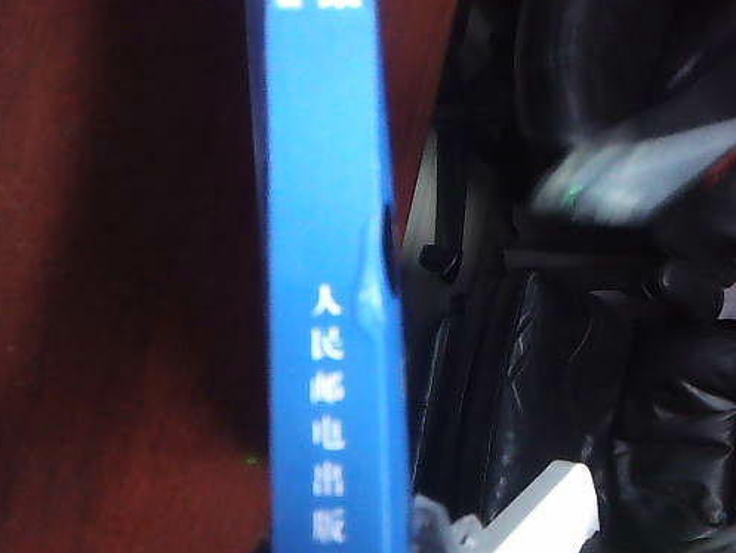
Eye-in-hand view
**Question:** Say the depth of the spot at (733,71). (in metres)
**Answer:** 0.197 metres

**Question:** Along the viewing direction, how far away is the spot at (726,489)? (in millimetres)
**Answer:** 1160 millimetres

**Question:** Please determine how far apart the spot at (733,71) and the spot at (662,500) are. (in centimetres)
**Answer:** 117.8 centimetres

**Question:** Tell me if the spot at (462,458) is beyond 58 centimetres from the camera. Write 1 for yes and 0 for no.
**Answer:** 1

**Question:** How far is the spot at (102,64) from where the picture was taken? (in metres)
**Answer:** 0.213 metres

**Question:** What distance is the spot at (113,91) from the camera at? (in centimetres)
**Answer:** 21.6 centimetres

